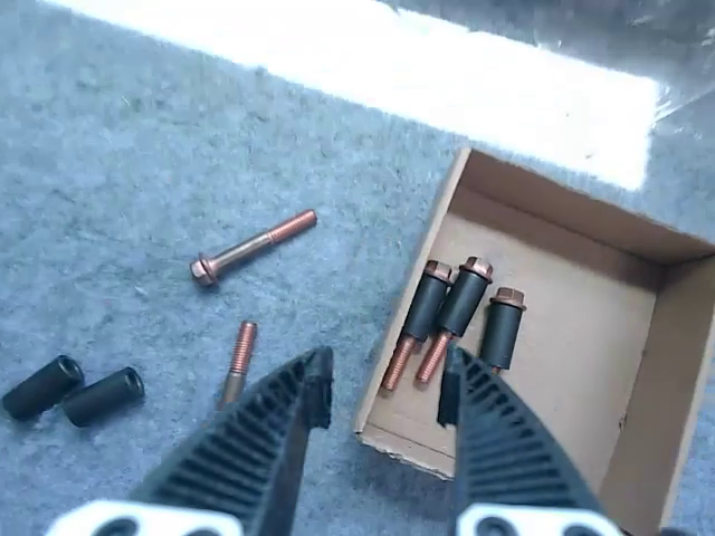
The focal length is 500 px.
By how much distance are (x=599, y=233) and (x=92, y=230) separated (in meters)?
0.29

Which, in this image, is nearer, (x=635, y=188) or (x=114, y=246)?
(x=114, y=246)

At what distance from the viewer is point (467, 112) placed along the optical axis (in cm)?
31.7

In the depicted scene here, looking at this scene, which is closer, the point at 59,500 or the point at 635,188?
the point at 59,500

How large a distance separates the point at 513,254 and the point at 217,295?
6.92 inches

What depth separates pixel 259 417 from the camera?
0.336 ft

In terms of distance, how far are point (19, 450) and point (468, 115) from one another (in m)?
0.32

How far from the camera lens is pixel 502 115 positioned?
318mm

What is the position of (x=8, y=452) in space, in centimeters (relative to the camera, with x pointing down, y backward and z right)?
(9.8, -26.6, -19.2)

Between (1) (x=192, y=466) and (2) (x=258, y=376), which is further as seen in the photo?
(2) (x=258, y=376)

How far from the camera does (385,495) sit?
10.89 inches

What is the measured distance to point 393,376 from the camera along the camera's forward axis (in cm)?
27.7

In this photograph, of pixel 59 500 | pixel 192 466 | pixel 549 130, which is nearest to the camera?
pixel 192 466

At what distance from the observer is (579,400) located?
11.50 inches

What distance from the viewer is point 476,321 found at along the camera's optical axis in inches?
11.59

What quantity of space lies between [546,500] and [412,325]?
194 mm

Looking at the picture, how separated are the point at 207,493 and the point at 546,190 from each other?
23.8cm

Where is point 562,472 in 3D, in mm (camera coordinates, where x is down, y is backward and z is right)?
(35, -86, 33)

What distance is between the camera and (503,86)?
321 millimetres

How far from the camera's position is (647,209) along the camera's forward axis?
315 millimetres

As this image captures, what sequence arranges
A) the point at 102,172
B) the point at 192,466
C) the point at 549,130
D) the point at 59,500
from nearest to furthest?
the point at 192,466
the point at 59,500
the point at 102,172
the point at 549,130

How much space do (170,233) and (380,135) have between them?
138mm

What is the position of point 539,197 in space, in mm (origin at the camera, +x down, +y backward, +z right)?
(-40, -282, 94)
